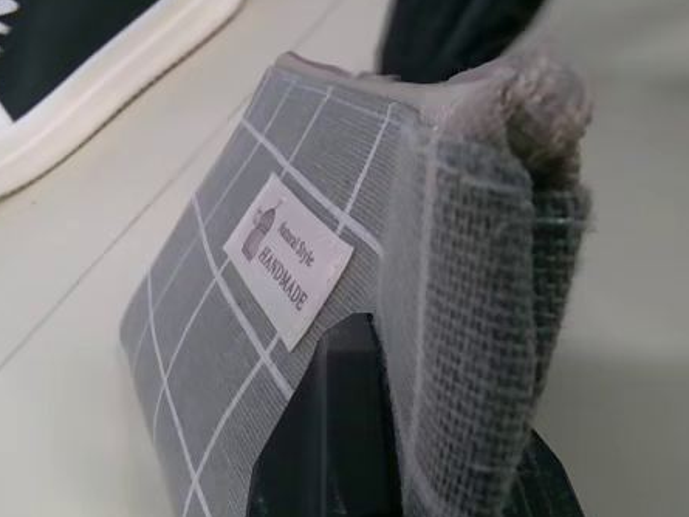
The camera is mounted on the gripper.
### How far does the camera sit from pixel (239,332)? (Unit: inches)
5.5

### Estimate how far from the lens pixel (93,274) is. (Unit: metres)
0.287

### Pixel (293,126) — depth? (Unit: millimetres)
160

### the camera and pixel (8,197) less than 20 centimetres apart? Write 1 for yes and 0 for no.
0

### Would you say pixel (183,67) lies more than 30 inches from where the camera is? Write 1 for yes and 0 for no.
0

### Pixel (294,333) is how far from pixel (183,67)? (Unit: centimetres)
35.9

